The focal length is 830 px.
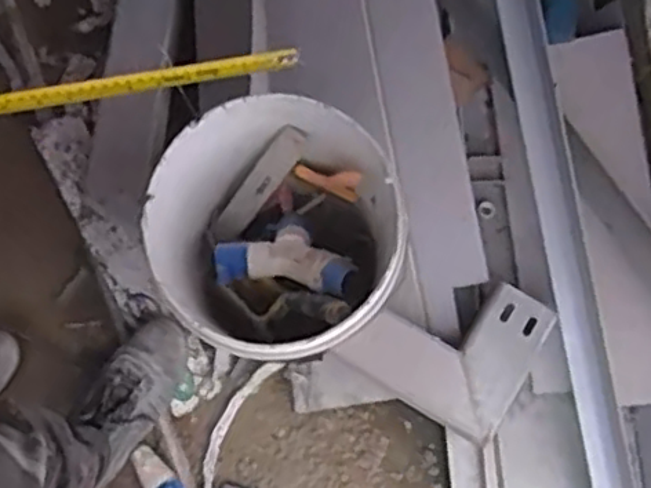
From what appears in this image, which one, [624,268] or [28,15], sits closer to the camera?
[624,268]

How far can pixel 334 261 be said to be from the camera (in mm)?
1046

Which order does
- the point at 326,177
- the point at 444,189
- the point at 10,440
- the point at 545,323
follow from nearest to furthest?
the point at 10,440 < the point at 326,177 < the point at 545,323 < the point at 444,189

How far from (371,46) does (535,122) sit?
315 millimetres

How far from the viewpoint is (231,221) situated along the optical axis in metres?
1.198

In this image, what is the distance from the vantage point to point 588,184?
137.8 cm

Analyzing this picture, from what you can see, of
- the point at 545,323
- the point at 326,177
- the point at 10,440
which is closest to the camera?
the point at 10,440

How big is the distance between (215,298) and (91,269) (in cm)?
29.1

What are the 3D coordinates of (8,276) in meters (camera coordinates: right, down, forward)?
(-0.533, 0.055, 1.383)

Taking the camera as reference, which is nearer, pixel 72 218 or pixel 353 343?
pixel 353 343

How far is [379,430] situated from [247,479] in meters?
0.230

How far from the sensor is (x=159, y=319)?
1305 millimetres

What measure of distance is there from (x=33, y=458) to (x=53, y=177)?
756mm

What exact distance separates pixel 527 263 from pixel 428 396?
12.61 inches

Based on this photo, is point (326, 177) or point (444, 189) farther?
point (444, 189)

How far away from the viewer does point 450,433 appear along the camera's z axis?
1309mm

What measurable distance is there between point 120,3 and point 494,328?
879 millimetres

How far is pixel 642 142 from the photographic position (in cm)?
133.7

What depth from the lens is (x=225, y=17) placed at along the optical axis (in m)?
1.410

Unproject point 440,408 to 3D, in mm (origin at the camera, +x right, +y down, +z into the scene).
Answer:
(171, 245, 1247)

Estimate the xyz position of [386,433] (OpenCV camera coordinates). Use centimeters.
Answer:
(10.1, 31.2, 137.5)

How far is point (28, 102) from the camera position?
699mm

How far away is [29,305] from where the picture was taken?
1.378 m
